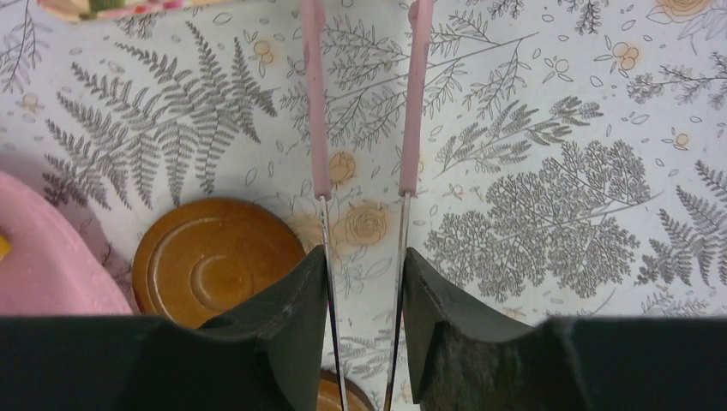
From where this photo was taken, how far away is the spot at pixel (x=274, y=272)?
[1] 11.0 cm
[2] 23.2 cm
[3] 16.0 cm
2
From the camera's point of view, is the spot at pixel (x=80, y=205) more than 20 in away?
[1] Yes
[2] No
2
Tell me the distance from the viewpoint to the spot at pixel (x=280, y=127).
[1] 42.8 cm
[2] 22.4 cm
2
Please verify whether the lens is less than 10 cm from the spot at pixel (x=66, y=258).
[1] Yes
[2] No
2
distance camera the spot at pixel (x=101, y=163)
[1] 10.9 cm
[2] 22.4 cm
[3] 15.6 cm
2
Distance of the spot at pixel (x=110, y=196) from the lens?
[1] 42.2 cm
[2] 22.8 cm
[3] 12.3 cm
2
